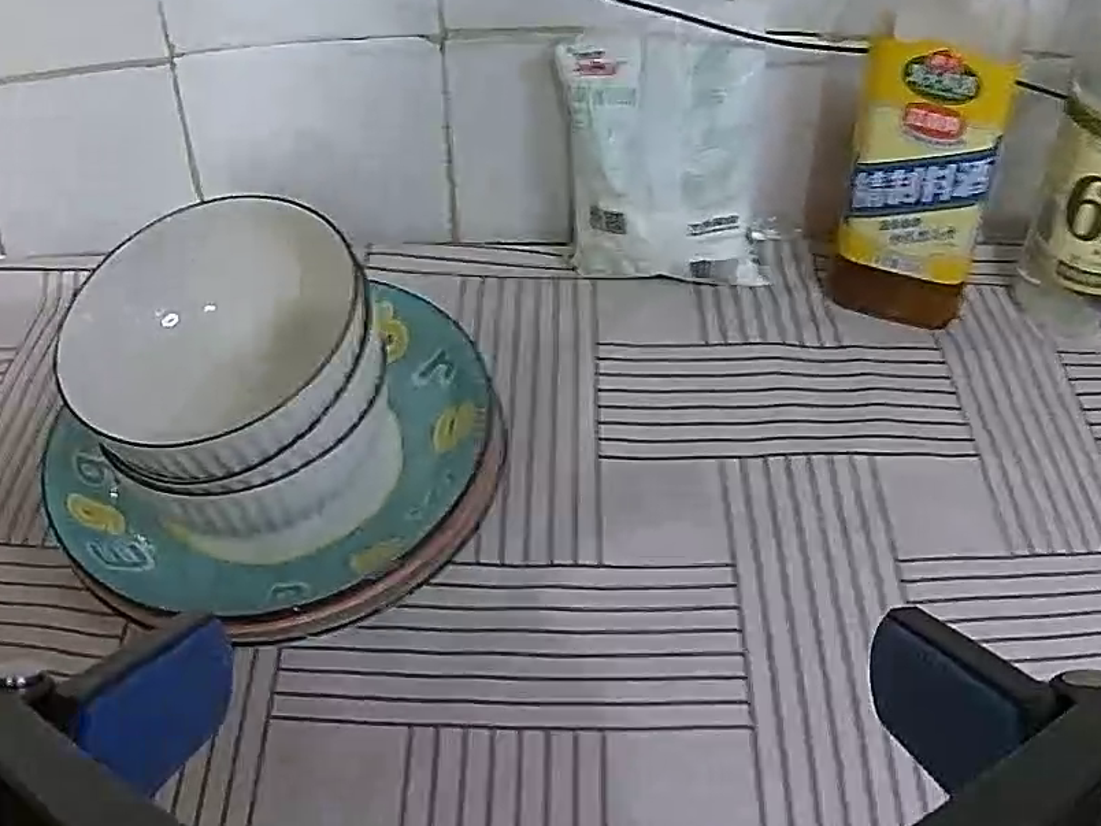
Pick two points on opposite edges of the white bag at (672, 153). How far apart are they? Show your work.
Physical size: about 9.8 cm
Edge pixels: (570, 150), (760, 156)
Apparent size = sqrt((760 - 570)^2 + (156 - 150)^2) = 190 px
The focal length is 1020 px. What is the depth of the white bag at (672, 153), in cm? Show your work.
Distance = focal length * physical size / apparent size = 1020 * 9.8 / 190 = 52.6 cm
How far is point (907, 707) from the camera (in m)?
0.118
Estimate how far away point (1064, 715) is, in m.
0.081
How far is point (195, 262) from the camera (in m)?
0.388
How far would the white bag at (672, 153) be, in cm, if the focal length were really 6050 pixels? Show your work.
Distance = focal length * physical size / apparent size = 6050 * 9.8 / 190 = 312.1 cm
